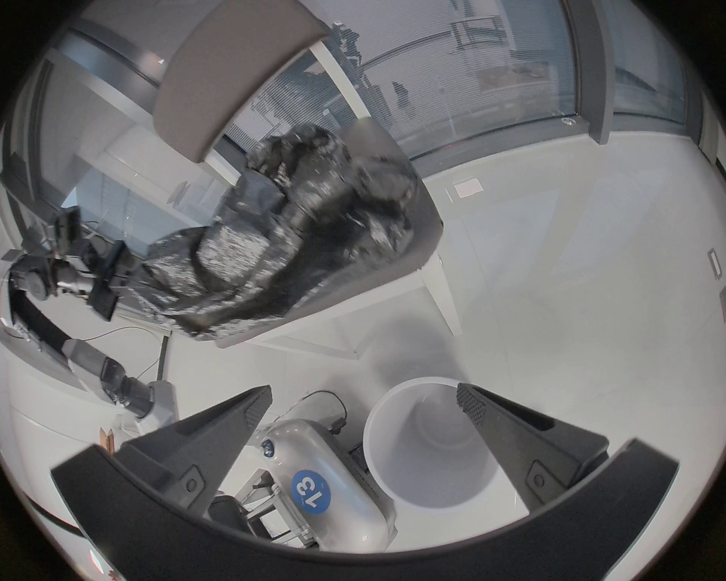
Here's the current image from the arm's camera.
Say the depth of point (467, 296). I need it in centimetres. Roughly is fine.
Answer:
Somewhere near 51 centimetres.
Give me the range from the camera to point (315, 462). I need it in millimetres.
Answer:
310 millimetres.
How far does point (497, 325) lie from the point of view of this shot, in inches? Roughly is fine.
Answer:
I'd say 18 inches.
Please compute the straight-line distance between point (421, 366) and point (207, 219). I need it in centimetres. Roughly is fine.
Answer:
About 133 centimetres apart.
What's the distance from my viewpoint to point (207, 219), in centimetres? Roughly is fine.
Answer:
Maybe 94 centimetres.
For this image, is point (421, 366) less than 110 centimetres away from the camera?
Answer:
yes
